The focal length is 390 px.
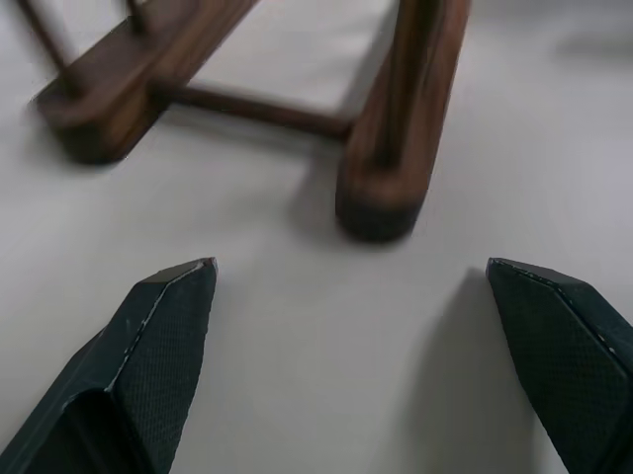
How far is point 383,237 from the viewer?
10.5 cm

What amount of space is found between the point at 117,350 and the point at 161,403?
0.048 feet

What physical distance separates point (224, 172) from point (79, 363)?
7.2cm

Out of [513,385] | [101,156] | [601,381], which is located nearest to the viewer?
[601,381]

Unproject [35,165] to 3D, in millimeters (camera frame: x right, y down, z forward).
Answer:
(-88, -24, 122)

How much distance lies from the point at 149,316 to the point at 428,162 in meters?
0.078

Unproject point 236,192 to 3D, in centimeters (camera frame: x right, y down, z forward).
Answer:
(-2.3, -1.4, 11.6)

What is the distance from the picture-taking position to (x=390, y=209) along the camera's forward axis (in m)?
0.097

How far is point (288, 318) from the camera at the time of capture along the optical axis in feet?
0.308

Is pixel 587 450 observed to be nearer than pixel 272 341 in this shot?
Yes

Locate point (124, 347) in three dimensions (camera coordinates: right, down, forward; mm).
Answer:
(-30, 17, 62)

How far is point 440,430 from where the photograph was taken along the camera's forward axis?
8.1 cm

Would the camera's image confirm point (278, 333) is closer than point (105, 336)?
No

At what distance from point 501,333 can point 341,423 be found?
0.045 meters

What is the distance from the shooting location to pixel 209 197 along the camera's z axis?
0.115 metres

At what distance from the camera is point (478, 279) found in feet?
0.333

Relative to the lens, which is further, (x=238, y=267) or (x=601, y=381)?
(x=238, y=267)

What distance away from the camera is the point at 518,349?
8.6 cm

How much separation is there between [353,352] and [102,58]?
4.86 inches

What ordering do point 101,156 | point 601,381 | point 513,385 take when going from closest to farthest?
1. point 601,381
2. point 513,385
3. point 101,156

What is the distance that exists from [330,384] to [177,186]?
7.3cm

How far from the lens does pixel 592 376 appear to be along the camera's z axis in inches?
2.46

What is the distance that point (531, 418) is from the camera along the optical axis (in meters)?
0.083
